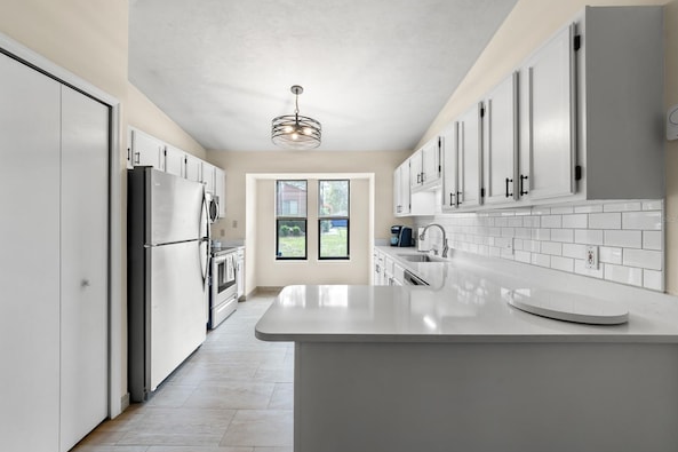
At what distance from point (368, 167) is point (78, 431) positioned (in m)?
4.63

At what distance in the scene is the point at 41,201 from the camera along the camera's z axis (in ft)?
4.83

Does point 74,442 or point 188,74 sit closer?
point 74,442

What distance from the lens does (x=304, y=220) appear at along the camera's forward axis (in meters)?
6.13

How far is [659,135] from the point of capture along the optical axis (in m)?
1.25

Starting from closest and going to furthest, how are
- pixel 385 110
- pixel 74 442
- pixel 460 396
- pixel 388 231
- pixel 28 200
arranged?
pixel 460 396 < pixel 28 200 < pixel 74 442 < pixel 385 110 < pixel 388 231

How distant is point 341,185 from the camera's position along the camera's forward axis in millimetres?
6167

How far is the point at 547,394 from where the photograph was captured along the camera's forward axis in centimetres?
113

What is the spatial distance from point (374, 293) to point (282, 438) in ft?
3.51

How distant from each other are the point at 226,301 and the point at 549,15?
13.7 feet

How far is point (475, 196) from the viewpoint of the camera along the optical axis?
2109mm

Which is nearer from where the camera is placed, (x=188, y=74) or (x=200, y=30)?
(x=200, y=30)

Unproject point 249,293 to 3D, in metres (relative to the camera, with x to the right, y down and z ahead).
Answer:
(-1.55, 1.16, 5.50)

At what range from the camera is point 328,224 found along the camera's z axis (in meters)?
6.17

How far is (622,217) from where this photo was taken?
1.40 metres

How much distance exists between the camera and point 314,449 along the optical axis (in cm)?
112

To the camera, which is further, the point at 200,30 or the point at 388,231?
the point at 388,231

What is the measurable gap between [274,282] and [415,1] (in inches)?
198

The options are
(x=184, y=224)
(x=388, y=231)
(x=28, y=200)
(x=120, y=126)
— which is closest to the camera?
(x=28, y=200)

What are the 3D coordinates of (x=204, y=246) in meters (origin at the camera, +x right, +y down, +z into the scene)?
(-1.30, 0.19, 3.03)

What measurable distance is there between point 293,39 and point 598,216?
2.23m

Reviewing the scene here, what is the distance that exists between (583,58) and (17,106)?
2.34 meters

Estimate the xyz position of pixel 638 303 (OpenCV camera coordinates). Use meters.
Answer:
(1.19, 0.31, 1.32)
